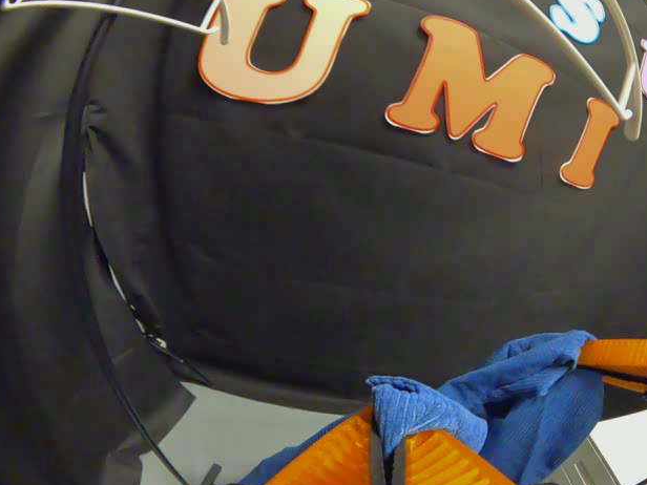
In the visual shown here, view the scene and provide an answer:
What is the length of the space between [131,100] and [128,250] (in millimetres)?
422

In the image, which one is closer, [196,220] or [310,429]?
[196,220]

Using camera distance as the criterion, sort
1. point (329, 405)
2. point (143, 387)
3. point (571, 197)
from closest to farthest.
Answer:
1. point (571, 197)
2. point (143, 387)
3. point (329, 405)

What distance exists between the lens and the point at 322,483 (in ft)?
0.25

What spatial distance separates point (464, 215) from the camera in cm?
72.7

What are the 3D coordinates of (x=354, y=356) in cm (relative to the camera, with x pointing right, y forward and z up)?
(8.2, 94.8, -38.6)

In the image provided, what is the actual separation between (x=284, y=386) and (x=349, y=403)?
23.9 cm

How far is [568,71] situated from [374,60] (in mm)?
475

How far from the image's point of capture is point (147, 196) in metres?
0.74

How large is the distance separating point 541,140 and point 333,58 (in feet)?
1.68

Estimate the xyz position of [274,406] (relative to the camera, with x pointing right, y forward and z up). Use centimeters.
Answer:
(-20.3, 106.7, -65.9)

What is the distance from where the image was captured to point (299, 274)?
811 mm

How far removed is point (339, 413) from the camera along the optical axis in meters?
1.07

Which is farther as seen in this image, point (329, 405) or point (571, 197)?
point (329, 405)

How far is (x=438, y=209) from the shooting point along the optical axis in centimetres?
71.9

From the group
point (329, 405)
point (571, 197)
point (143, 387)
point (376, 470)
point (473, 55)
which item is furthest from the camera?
point (329, 405)

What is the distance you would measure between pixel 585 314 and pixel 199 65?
4.455 ft

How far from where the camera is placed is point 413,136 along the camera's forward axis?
63.9cm

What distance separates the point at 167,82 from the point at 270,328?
0.74 meters

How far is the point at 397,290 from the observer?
0.83 m

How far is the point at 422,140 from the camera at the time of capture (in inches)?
25.24

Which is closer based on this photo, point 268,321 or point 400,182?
point 400,182

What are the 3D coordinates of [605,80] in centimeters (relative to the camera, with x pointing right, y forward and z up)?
(69.4, 53.6, 50.2)
